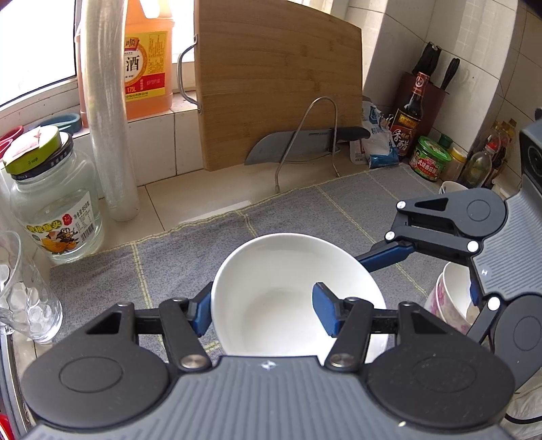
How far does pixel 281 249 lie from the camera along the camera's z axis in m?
0.18

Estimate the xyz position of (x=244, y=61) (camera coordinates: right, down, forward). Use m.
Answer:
(-0.029, -0.215, 0.276)

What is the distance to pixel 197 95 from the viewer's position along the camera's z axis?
26.8 cm

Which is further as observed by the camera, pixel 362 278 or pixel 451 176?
pixel 451 176

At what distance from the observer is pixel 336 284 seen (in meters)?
0.17

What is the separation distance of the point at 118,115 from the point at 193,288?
20.8cm

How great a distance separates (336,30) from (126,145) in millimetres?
401

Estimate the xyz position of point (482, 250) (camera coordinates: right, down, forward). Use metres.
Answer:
(0.127, 0.014, 0.107)

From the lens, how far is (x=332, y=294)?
123 mm

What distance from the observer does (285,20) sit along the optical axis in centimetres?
27.9

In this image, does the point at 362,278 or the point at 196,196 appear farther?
the point at 196,196

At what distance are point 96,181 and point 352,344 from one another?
31.0cm

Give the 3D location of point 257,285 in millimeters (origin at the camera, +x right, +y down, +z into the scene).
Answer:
(-6, 39, 167)

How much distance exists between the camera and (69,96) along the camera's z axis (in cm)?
27.6

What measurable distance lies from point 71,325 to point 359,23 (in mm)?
765

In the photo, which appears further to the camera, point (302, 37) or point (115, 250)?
point (302, 37)

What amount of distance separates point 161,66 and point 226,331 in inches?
12.80

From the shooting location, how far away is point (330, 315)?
0.362 feet

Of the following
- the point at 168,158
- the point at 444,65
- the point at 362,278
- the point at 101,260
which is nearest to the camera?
the point at 362,278

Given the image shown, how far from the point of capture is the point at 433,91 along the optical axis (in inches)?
18.95

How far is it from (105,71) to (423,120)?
2.340 feet

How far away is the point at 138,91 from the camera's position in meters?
0.27

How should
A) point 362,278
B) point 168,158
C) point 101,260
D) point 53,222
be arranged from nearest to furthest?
point 362,278 < point 53,222 < point 101,260 < point 168,158
